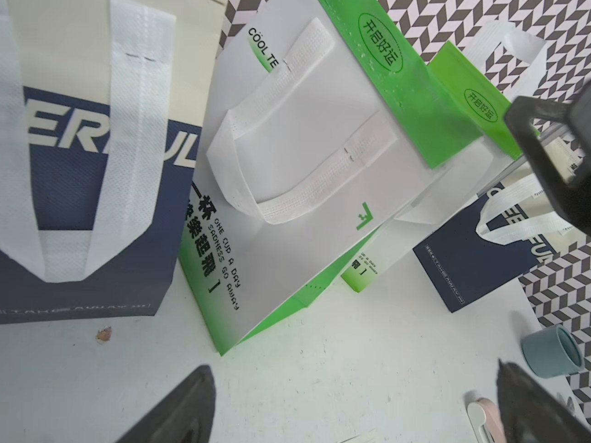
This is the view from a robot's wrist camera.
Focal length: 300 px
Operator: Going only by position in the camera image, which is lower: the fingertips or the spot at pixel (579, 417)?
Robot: In the camera image, the spot at pixel (579, 417) appears lower than the fingertips.
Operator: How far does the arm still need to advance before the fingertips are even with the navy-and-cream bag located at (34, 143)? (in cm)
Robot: About 7.0 cm, forward only.
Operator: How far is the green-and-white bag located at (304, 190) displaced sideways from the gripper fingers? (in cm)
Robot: Best guess: 2.8 cm left.
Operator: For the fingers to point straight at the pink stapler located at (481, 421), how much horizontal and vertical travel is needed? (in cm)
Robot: That's 18.5 cm right and 34.7 cm down.
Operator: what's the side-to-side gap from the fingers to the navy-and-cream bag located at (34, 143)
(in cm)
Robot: Maybe 13.7 cm left.
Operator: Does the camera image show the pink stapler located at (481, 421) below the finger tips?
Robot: Yes.
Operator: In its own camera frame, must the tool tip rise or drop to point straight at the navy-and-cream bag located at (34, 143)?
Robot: The answer is up.
